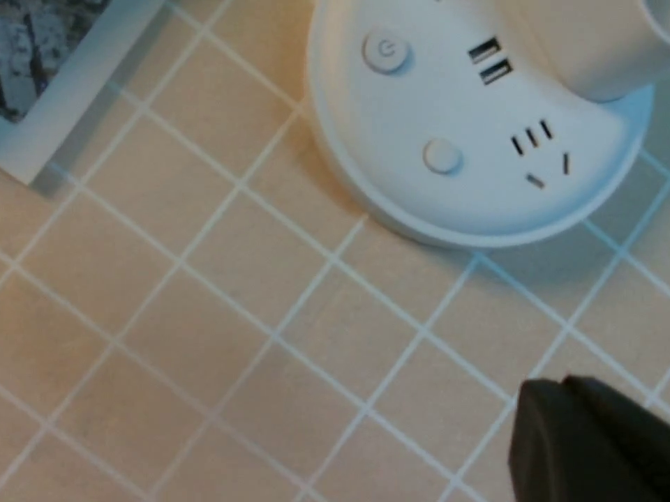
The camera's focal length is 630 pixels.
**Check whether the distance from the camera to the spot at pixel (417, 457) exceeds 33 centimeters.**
No

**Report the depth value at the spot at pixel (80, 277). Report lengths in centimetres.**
About 24.1 centimeters

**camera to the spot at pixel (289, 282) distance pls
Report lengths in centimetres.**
About 25.3 centimeters

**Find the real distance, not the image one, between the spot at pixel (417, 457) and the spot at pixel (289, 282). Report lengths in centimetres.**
About 8.9 centimeters

